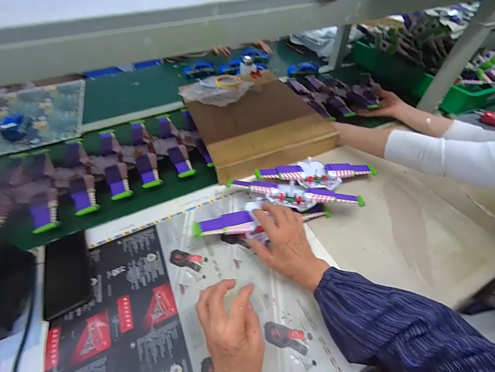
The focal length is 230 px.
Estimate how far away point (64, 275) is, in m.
0.418
